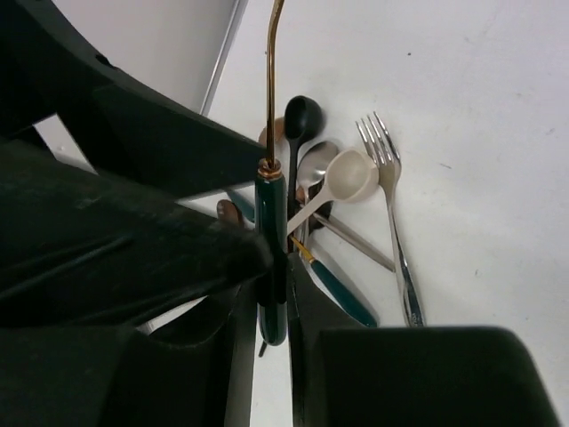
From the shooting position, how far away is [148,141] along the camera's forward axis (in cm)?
14.1

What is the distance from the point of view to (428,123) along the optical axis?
27.9cm

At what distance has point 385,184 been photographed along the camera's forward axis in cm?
29.9

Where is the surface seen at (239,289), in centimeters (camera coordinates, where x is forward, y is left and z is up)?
(10.2, 1.4, -2.1)

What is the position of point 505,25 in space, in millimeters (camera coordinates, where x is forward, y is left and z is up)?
(246, -155, 135)

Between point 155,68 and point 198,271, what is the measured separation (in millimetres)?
605

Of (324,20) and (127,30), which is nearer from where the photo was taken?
(324,20)

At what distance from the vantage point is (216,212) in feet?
1.614

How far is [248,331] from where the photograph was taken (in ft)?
0.337

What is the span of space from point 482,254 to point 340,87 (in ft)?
0.690

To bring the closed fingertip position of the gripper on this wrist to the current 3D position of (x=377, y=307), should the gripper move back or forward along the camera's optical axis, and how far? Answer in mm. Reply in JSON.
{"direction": "forward", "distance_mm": 141}

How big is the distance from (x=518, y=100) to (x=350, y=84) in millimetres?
154

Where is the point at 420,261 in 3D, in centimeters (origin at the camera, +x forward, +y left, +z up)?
(26.8, -10.3, -3.5)

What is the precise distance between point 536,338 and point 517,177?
101mm

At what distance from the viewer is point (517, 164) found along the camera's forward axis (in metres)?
0.229

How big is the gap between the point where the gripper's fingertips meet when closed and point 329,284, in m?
0.179

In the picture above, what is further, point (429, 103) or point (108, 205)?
point (429, 103)

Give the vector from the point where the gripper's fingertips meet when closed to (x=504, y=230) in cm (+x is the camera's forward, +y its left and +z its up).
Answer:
(8.0, -14.9, 1.0)

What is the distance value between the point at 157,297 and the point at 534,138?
24.4cm

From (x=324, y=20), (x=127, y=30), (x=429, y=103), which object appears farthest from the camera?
(x=127, y=30)

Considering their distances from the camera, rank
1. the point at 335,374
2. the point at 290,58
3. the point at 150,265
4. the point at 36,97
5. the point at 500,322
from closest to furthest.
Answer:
the point at 335,374
the point at 150,265
the point at 36,97
the point at 500,322
the point at 290,58

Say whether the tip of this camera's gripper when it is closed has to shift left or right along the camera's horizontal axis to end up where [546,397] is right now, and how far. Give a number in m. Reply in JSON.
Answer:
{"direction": "right", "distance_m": 0.027}

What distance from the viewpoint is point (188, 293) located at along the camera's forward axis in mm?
96

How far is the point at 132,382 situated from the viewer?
37 millimetres

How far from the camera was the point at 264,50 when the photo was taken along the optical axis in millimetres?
463

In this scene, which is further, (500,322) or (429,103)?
(429,103)
